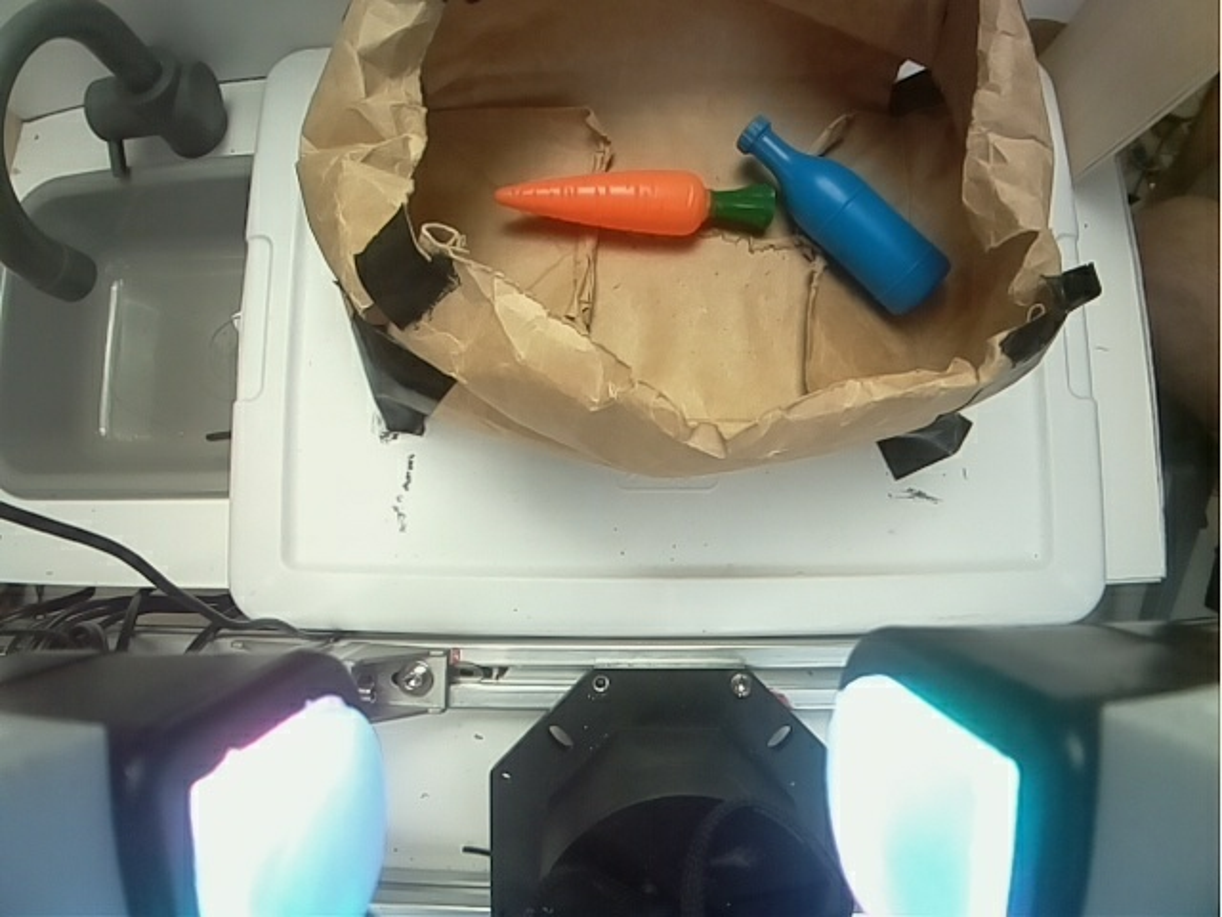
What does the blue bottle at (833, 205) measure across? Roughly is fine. 3 cm
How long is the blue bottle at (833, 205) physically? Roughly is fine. 11 cm
